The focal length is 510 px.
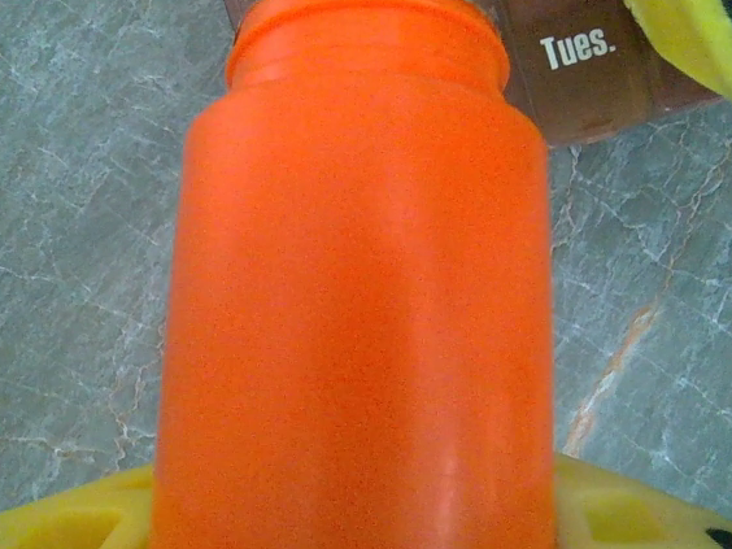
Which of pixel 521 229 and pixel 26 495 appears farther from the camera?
pixel 26 495

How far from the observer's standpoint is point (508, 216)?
0.203 ft

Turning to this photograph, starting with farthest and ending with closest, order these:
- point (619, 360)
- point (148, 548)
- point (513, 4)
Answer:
1. point (619, 360)
2. point (513, 4)
3. point (148, 548)

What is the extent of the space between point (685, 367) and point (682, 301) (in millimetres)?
18

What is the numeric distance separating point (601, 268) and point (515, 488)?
3.89 inches

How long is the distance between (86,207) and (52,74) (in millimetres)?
34

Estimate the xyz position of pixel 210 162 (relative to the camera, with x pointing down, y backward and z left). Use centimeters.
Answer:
(-1.4, -6.2, 1.9)

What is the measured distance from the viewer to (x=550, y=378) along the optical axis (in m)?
0.067

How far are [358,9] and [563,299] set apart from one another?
103 mm

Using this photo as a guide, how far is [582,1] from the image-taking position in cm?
11.5

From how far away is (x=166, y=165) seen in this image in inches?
5.03

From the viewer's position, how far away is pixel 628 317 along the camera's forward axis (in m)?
0.142

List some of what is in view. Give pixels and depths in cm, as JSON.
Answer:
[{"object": "containers", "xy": [589, 68], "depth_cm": 11.6}]

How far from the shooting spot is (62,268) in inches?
4.93

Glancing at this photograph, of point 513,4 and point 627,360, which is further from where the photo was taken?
point 627,360

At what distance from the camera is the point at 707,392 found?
14.5 centimetres

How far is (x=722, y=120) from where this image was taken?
144 millimetres

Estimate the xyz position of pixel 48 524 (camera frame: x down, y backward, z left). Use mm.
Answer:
(32, -63, 41)
